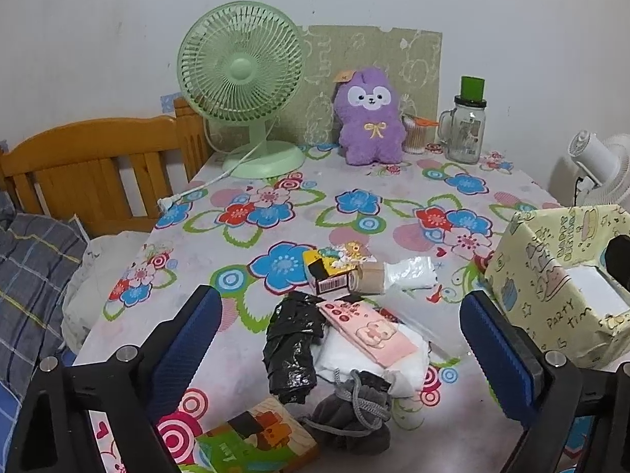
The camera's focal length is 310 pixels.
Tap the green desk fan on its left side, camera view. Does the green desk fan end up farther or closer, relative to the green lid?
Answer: closer
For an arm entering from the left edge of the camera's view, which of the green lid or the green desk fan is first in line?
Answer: the green desk fan
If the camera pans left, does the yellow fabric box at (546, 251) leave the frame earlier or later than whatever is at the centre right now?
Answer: earlier
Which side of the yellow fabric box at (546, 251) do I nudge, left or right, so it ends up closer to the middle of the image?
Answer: right
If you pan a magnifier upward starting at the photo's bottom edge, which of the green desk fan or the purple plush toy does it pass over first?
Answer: the purple plush toy
